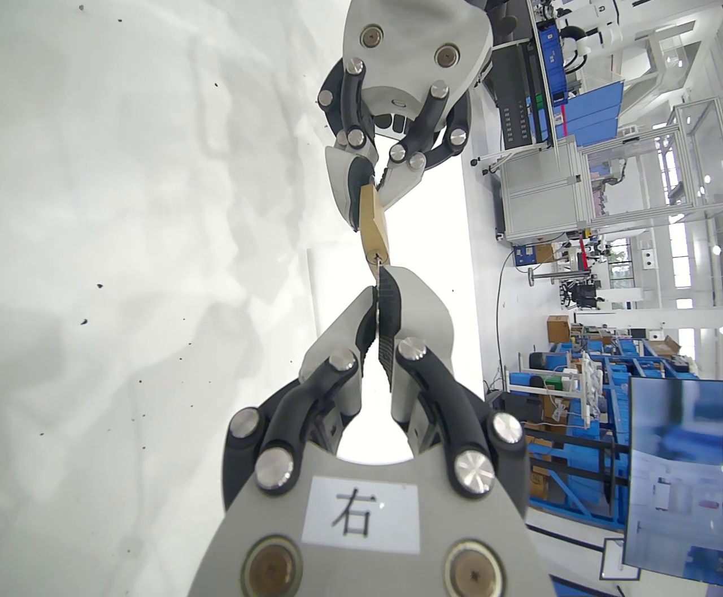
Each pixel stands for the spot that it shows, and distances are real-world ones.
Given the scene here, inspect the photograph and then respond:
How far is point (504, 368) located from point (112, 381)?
294.8 centimetres

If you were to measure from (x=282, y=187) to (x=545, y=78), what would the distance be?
2775 mm

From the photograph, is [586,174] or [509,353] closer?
[586,174]

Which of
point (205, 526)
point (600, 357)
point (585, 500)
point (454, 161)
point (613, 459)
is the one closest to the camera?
point (205, 526)

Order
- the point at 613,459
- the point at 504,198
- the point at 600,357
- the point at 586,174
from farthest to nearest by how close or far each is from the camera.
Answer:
1. the point at 600,357
2. the point at 504,198
3. the point at 586,174
4. the point at 613,459

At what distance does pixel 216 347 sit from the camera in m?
0.19

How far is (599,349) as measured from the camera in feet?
13.22

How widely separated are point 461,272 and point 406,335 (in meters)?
0.42

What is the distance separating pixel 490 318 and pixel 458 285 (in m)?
2.26

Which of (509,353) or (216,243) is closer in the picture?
(216,243)

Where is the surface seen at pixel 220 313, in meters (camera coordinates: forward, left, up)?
(0.190, 0.100, -0.021)

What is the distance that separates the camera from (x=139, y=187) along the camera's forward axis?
0.16 m

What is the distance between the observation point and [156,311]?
16.3cm

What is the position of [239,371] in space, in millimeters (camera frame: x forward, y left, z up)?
(197, 90, -65)

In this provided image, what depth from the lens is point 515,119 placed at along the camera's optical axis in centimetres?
228.2

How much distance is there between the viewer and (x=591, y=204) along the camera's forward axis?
2264mm

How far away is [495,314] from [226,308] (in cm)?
273.9

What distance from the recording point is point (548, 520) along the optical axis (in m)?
2.04

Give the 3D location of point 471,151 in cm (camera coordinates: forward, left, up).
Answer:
(246.1, -101.8, 122.1)

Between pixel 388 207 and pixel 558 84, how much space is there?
290.5cm

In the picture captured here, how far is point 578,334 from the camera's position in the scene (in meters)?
4.57

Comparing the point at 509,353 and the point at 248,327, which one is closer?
the point at 248,327

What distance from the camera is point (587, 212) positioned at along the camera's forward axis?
2.29 m
